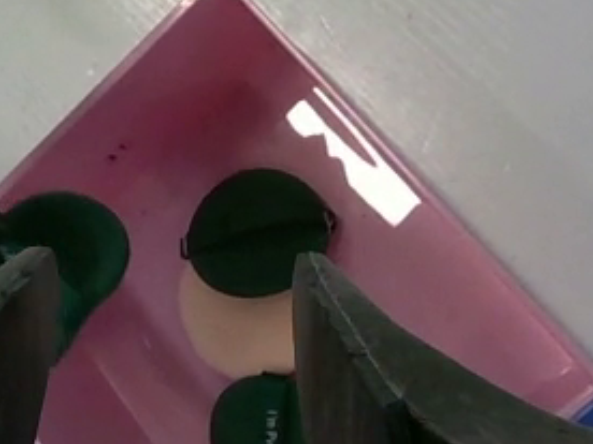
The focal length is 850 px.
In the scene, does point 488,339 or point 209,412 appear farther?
point 209,412

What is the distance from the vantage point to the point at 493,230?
313 millimetres

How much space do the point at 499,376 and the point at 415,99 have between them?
104 mm

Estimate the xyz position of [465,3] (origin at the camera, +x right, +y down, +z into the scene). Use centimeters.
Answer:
(6.3, -8.3, 32.1)

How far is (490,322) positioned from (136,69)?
5.92 inches

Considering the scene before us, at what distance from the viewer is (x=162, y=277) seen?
0.336 metres

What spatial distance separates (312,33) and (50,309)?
21.6cm

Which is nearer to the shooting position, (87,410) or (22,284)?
(22,284)

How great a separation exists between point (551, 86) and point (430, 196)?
0.192ft

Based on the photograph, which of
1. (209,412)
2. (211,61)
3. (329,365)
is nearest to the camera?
(329,365)

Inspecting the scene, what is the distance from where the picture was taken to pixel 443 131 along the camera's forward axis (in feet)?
1.047

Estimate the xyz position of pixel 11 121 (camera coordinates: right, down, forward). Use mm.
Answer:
(-126, -45, 362)

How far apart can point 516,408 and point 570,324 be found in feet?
0.766

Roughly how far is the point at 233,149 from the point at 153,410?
0.353ft

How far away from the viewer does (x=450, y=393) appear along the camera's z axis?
0.287ft

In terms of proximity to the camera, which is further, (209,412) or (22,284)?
(209,412)

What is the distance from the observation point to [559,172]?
12.19 inches

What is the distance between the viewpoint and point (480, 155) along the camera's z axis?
316 millimetres

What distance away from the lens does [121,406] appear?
33.2cm

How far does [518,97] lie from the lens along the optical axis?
1.031 ft

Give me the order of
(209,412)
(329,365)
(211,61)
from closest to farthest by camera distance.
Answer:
1. (329,365)
2. (211,61)
3. (209,412)

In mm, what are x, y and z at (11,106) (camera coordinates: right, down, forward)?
(-127, -51, 362)

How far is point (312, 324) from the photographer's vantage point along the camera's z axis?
0.123m
